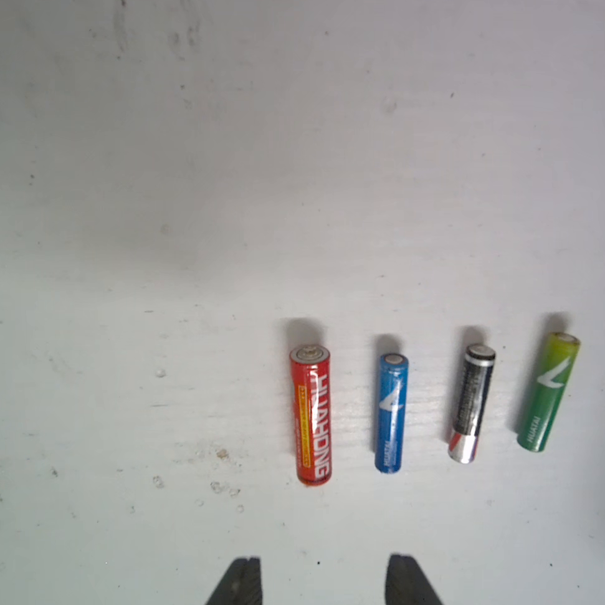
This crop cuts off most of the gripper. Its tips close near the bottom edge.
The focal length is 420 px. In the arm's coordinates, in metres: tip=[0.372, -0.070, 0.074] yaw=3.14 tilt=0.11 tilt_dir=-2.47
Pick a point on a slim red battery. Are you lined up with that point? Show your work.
Slim red battery: at (311, 356)
Where the gripper would land: (316, 435)
Offset right in the picture ≈ -0.001 m
Offset up in the picture ≈ 0.026 m
Picture right, in the arm's axes = (cos(yaw), sin(yaw)) = (cos(3.14), sin(3.14)) = (-1.000, 0.002)
Picture up, in the arm's axes = (-sin(yaw), cos(yaw)) = (-0.002, -1.000)
Move = offset right · picture right + offset up · picture up = -0.001 · (-1.000, 0.002) + 0.026 · (-0.002, -1.000) = (0.001, -0.026) m
New position = tip + move = (0.372, -0.070) + (0.001, -0.026) = (0.373, -0.096) m
Distance to move = √(0.001² + (-0.026)²) = 0.026 m
Lined up (within 0.02 m)? 0.026 ≥ 0.02, so no
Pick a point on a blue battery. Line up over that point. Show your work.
Blue battery: at (394, 364)
Where the gripper would land: (316, 435)
Offset right in the picture ≈ 0.027 m
Offset up in the picture ≈ 0.021 m
Picture right, in the arm's axes = (cos(yaw), sin(yaw)) = (cos(3.14), sin(3.14)) = (-1.000, 0.002)
Picture up, in the arm's axes = (-sin(yaw), cos(yaw)) = (-0.002, -1.000)
Move = offset right · picture right + offset up · picture up = 0.027 · (-1.000, 0.002) + 0.021 · (-0.002, -1.000) = (-0.027, -0.021) m
New position = tip + move = (0.372, -0.070) + (-0.027, -0.021) = (0.345, -0.091) m
Distance to move = √((-0.027)² + (-0.021)²) = 0.034 m
Lined up to begin with (within 0.02 m)? 0.034 ≥ 0.02, so no
